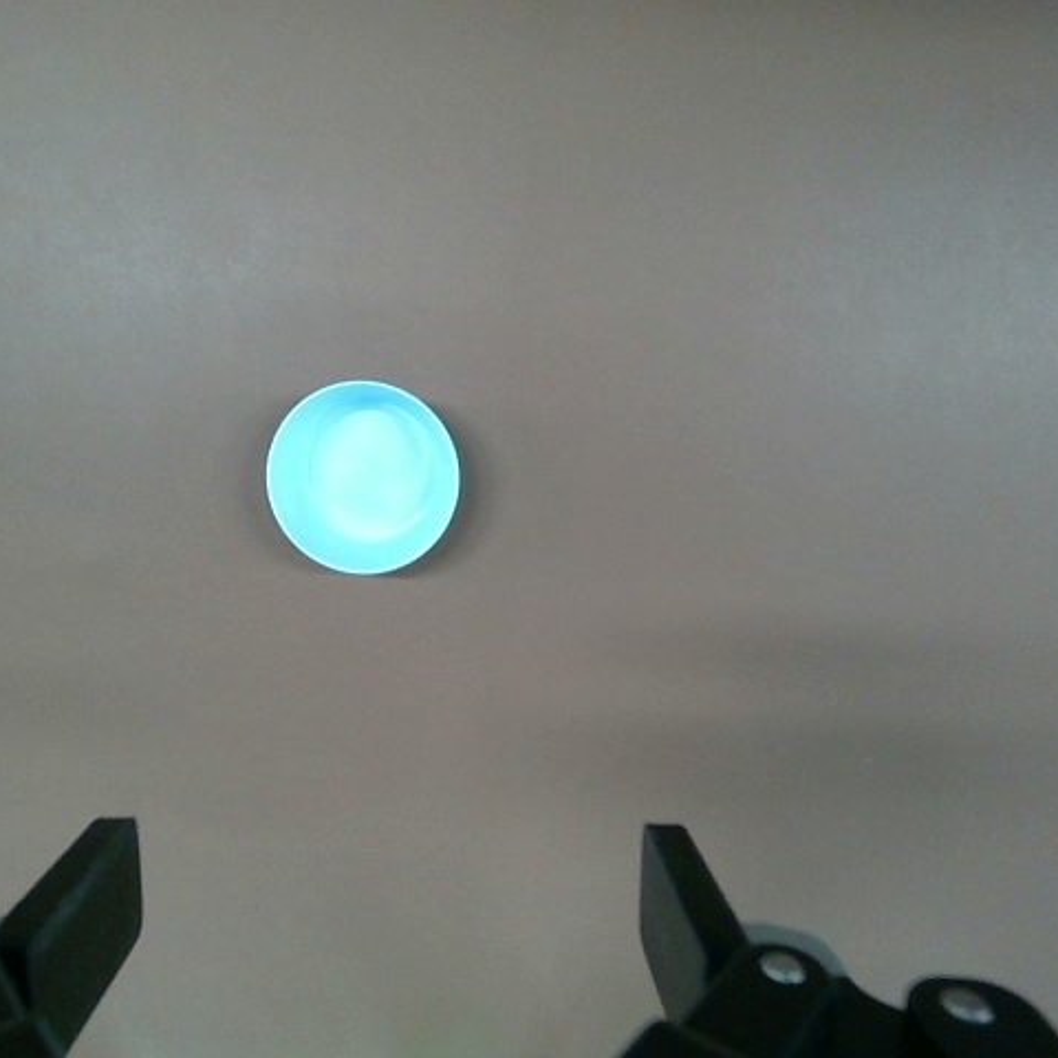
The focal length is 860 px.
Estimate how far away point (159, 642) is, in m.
0.594
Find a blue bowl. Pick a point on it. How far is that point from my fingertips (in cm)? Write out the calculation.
Where the fingertips would meet: at (399, 842), depth ≈ 16.4 cm
Blue bowl: at (364, 479), depth ≈ 57.1 cm
Forward = object depth - fingertip depth = 57.1 - 16.4 = 40.7 cm
Right of the fingertips ≈ -5.0 cm
Down from the fingertips ≈ -9.5 cm
Straight-line distance = √(forward² + right² + down²) = √(40.7² + (-5.0)² + (-9.5)²) = 42.1 cm
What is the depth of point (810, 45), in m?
0.522
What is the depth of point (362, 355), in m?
0.561
